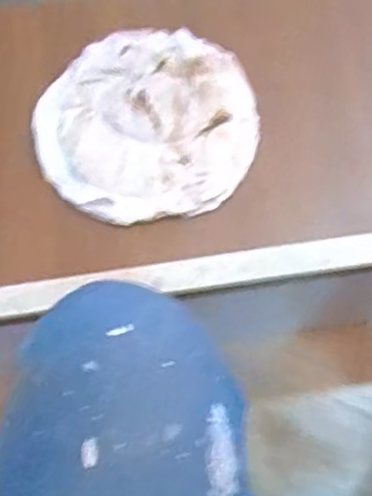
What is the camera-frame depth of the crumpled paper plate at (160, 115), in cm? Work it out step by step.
Opposite edges: (30, 126), (260, 126)
Actual span across the line of sight: about 19.8 cm
Apparent span = 260 - 30 = 230 px
Focal length: about 640 px
Distance from the camera = focal length * actual span / apparent span = 640 * 19.8 / 230 = 55.1 cm
